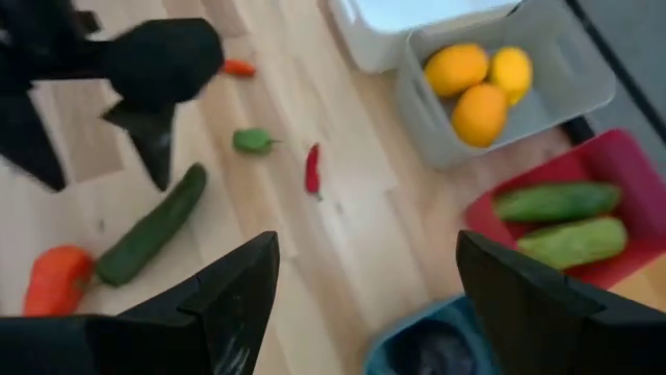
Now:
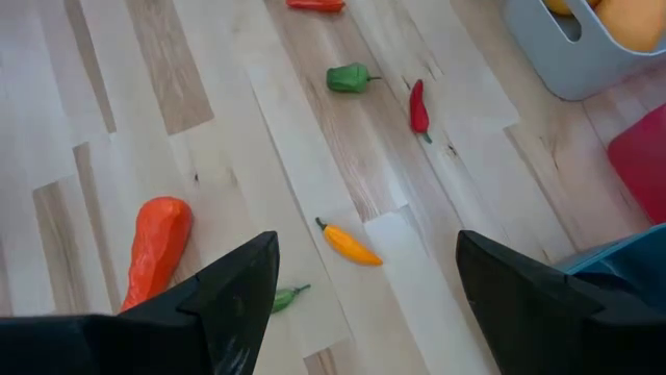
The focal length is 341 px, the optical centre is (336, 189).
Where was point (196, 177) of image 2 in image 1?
[101, 224]
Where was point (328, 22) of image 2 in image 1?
[240, 84]
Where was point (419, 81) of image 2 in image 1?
[316, 145]
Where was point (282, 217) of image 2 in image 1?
[181, 265]
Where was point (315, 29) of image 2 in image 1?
[228, 90]
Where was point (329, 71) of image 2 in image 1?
[235, 132]
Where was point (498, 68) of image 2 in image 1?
[385, 138]
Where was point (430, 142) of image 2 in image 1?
[320, 200]
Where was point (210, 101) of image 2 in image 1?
[122, 151]
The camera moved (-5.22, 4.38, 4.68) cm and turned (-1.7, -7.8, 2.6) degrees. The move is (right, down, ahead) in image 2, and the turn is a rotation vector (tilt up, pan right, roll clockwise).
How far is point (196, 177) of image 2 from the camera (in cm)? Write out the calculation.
Match in image 1: (101, 224)
Lens distortion: small
Without the rotation = (101, 224) rotated by (1.7, 7.8, -2.6) degrees = (166, 220)
Disparity in y = 220 - 177 = 43 px
Pixels from centre = 220 - 189 = 31 px
Depth = (focal length * move down - pixels from centre * move ahead) / disparity = (341 * 4.38 - 31 * 4.68) / 43 = (1493.58 - 145.08) / 43 = 1348.5 / 43 = 31.4 cm
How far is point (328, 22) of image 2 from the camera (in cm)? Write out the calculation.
Match in image 1: (240, 84)
Lens distortion: small
Without the rotation = (240, 84) rotated by (1.7, 7.8, -2.6) degrees = (283, 79)
Disparity in y = 79 - 22 = 57 px
Pixels from centre = 79 - 189 = -110 px
Depth = (focal length * move down - pixels from centre * move ahead) / disparity = (341 * 4.38 - (-110) * 4.68) / 57 = (1493.58 - (-514.8)) / 57 = 2008.38 / 57 = 35.2 cm
